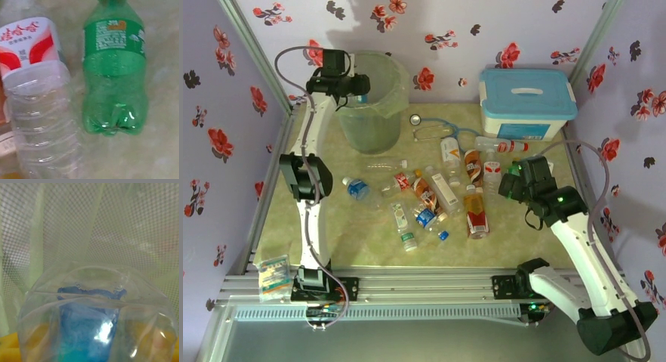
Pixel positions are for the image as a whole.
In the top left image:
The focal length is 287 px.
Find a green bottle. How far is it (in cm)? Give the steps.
Position in the image: (113, 66)
Edge pixels: (83, 54), (144, 54)
Apparent span = 144 - 83 = 61 px
True span ≈ 5.6 cm
Distance from the camera = focal length * true span / apparent span = 287 * 5.6 / 61 = 26.3 cm
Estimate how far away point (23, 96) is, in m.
0.255
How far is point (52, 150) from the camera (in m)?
0.267
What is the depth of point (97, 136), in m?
0.295
